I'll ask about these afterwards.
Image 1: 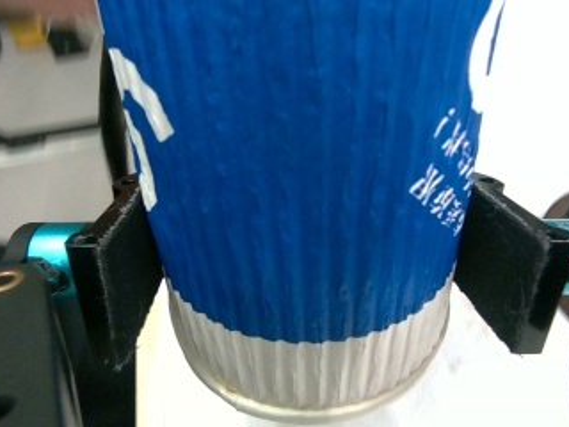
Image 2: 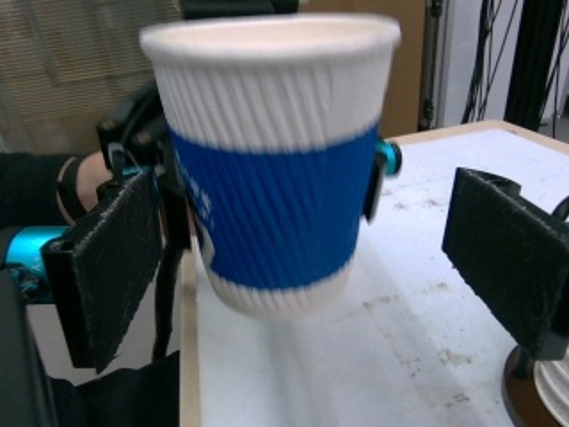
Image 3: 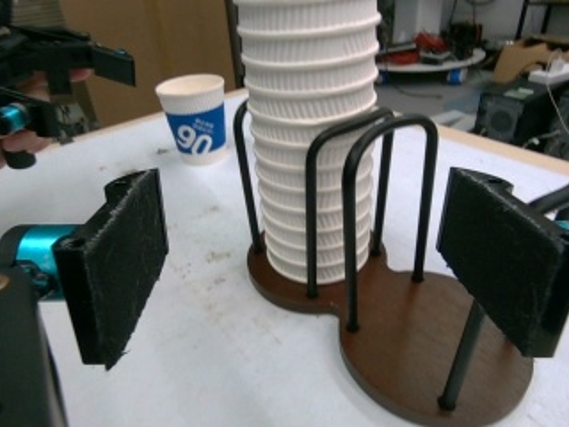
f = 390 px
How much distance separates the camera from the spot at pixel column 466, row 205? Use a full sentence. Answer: The z-distance from the camera to the spot at pixel column 466, row 205 is 0.102 m.
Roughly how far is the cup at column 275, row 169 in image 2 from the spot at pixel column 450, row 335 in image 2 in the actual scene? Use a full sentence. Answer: The distance of the cup at column 275, row 169 in image 2 from the spot at pixel column 450, row 335 in image 2 is about 0.245 m.
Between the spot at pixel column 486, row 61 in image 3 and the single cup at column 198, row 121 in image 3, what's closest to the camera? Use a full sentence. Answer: Of the spot at pixel column 486, row 61 in image 3 and the single cup at column 198, row 121 in image 3, nearest the camera position is the single cup at column 198, row 121 in image 3.
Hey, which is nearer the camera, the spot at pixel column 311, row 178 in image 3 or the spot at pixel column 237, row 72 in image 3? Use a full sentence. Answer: Depth-wise, of the spot at pixel column 311, row 178 in image 3 and the spot at pixel column 237, row 72 in image 3, the nearer is the spot at pixel column 311, row 178 in image 3.
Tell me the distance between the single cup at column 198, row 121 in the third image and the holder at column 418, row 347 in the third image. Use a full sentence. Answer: Between the single cup at column 198, row 121 in the third image and the holder at column 418, row 347 in the third image, the distance is 0.331 m.
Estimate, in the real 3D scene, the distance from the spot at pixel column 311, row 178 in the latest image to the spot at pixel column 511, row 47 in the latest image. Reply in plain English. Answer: Straight-line distance, the spot at pixel column 311, row 178 in the latest image to the spot at pixel column 511, row 47 in the latest image: 2.694 m.
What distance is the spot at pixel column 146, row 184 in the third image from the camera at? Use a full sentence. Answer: In camera coordinates, the spot at pixel column 146, row 184 in the third image has a depth of 0.094 m.
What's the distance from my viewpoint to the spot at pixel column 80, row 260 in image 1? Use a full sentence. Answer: The scene depth at the spot at pixel column 80, row 260 in image 1 is 0.071 m.
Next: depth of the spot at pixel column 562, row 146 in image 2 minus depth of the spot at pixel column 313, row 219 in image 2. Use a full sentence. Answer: The camera's distance to the spot at pixel column 562, row 146 in image 2 is greater than its distance to the spot at pixel column 313, row 219 in image 2 by 0.453 m.
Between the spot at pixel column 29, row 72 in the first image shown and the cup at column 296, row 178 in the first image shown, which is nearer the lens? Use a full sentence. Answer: Between the cup at column 296, row 178 in the first image shown and the spot at pixel column 29, row 72 in the first image shown, the lens is nearest to the cup at column 296, row 178 in the first image shown.
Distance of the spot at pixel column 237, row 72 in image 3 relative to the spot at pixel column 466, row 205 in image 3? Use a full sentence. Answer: The spot at pixel column 466, row 205 in image 3 and the spot at pixel column 237, row 72 in image 3 are 2.240 m apart.
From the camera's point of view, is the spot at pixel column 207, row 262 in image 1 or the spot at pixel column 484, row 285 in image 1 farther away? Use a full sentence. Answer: From the camera's viewpoint, the farther of the spot at pixel column 484, row 285 in image 1 and the spot at pixel column 207, row 262 in image 1 is the spot at pixel column 484, row 285 in image 1.
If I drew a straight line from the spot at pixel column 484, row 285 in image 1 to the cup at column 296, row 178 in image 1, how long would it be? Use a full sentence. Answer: The segment joining the spot at pixel column 484, row 285 in image 1 and the cup at column 296, row 178 in image 1 has a length of 0.062 m.
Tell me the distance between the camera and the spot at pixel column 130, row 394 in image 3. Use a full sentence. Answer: The estimated depth of the spot at pixel column 130, row 394 in image 3 from the camera is 0.224 m.
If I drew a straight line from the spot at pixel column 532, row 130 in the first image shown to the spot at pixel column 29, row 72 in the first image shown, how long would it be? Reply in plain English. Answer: Straight-line distance, the spot at pixel column 532, row 130 in the first image shown to the spot at pixel column 29, row 72 in the first image shown: 2.102 m.
